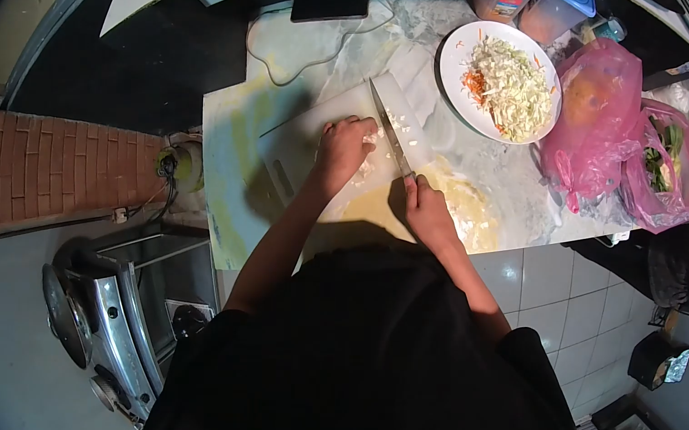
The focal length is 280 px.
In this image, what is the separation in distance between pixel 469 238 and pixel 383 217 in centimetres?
17.2

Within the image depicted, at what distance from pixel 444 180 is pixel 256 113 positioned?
0.395 metres

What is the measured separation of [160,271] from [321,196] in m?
1.693

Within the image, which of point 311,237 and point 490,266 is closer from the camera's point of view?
point 311,237

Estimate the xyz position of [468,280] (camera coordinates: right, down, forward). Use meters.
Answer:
(0.180, 0.096, 0.372)

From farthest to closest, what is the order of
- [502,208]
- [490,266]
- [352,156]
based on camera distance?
[490,266], [502,208], [352,156]

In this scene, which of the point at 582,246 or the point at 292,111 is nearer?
the point at 292,111

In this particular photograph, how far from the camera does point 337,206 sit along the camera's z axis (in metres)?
0.529

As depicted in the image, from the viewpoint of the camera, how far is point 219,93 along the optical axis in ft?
1.752

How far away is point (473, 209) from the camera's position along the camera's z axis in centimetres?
49.0

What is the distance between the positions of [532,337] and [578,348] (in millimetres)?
1976

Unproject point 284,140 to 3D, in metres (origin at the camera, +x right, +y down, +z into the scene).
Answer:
(-0.117, -0.143, 0.520)

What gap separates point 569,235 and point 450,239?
34.6 centimetres

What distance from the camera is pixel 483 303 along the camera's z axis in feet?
1.199

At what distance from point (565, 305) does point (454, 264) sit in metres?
1.696

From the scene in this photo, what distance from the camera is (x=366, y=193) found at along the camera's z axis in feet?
1.678

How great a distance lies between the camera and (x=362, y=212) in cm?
51.8

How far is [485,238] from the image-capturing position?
49.4cm

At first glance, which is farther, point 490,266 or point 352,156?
point 490,266

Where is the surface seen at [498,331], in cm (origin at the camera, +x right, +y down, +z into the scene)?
(20.9, 16.1, 31.8)

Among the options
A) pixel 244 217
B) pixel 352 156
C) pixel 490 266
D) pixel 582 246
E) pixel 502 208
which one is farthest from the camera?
pixel 490 266

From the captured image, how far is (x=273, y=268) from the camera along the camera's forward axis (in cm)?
38.5

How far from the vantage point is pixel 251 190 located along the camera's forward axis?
21.36 inches
